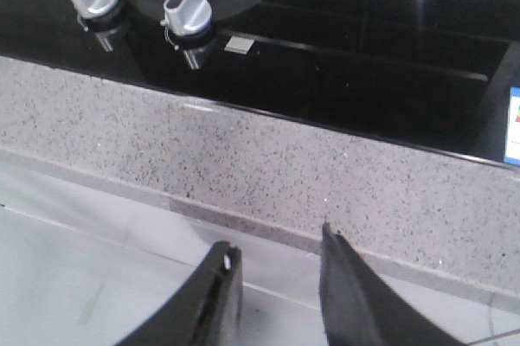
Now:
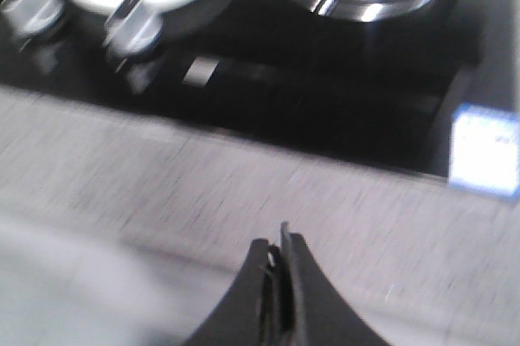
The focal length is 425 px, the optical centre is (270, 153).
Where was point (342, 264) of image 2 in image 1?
[393, 237]
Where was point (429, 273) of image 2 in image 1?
[481, 248]
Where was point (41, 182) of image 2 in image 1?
[110, 156]
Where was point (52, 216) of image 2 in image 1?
[120, 187]
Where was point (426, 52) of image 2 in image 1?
[481, 28]
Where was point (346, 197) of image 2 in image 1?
[397, 173]
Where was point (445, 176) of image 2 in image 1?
[501, 153]
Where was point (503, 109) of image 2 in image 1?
out of view
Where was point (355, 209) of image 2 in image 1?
[406, 185]
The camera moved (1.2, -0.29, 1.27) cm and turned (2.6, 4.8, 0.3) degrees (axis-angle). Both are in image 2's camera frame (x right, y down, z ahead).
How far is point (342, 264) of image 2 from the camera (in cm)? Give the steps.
In image 1: (393, 237)
Lens distortion: small
With the camera's turn undone = (393, 237) rotated by (-2.6, -4.8, -0.3) degrees = (357, 255)
Shift in x = 357 - 342 = 15 px
Pixels from centre = 357 - 270 = 87 px
Depth = (focal length * move right - pixels from centre * move ahead) / shift = (425 * 1.2 - 87 * 1.27) / 15 = (510 - 110.49) / 15 = 399.51 / 15 = 26.6 cm
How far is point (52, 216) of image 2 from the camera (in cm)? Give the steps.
In image 1: (120, 187)
Lens distortion: small
With the camera's turn undone = (120, 187) rotated by (-2.6, -4.8, -0.3) degrees = (78, 209)
Shift in x = 78 - 52 = 26 px
Pixels from centre = 78 - 270 = -192 px
Depth = (focal length * move right - pixels from centre * move ahead) / shift = (425 * 1.2 - (-192) * 1.27) / 26 = (510 - (-243.84)) / 26 = 753.84 / 26 = 29.0 cm
